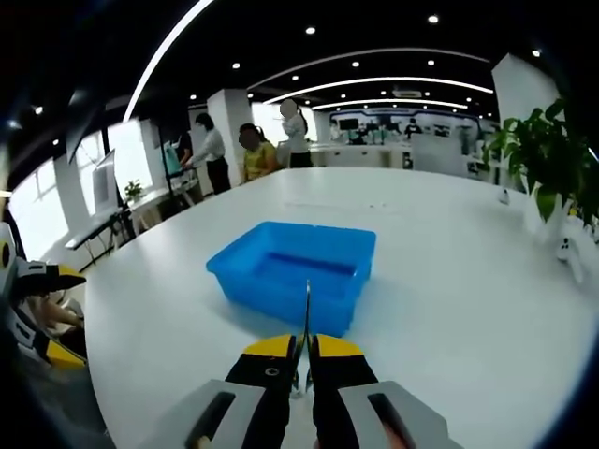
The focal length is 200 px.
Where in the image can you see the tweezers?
(308, 303)

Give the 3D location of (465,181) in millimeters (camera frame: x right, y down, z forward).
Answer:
(680, -242, 587)

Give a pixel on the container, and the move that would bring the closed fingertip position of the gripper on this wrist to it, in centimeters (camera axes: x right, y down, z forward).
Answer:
(295, 271), offset (-1.3, -1.8, 13.4)

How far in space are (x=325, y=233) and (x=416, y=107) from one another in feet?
19.267

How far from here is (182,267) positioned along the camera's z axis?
31.0 centimetres

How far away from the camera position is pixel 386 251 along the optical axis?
27.4 cm

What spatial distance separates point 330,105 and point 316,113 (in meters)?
0.519

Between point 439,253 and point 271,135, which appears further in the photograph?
point 271,135

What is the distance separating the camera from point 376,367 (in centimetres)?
13.0

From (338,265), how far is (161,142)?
1.842 meters

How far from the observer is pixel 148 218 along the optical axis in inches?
90.20

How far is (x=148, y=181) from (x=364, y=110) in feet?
18.972

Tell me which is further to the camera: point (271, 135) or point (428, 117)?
point (271, 135)

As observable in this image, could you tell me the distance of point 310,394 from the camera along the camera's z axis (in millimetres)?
119

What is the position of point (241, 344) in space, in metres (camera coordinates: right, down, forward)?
(-0.059, 0.104, 0.168)

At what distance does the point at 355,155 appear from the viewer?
2376mm

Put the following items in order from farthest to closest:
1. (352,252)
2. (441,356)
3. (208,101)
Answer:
1. (208,101)
2. (352,252)
3. (441,356)

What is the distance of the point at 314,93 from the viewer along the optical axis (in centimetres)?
466.7

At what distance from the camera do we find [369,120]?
15.100ft
